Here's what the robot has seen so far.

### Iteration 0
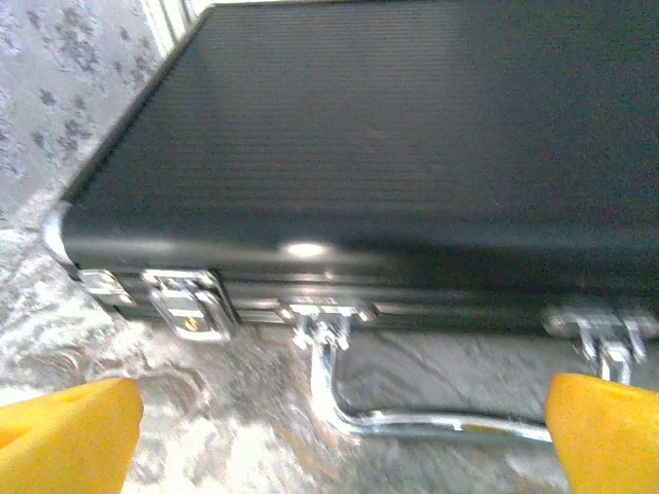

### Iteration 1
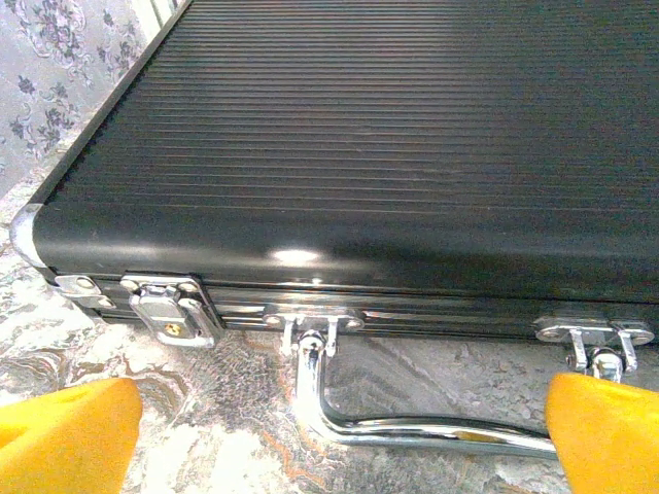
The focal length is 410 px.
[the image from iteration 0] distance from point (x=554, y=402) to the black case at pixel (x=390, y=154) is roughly 4 inches
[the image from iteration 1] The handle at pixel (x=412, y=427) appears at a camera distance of 5 inches.
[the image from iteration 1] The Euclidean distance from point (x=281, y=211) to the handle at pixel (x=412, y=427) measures 3 inches.
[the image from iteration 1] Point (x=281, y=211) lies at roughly 5 inches from the camera.
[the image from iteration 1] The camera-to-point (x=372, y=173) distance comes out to 5 inches.
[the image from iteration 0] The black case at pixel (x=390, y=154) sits 6 inches from the camera.
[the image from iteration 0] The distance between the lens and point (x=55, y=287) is 8 inches.
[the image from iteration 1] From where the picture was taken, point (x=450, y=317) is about 5 inches away.
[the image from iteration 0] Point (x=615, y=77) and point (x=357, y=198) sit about 5 inches from each other.
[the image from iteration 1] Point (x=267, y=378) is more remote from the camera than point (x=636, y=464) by 4 inches.
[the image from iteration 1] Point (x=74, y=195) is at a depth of 5 inches.
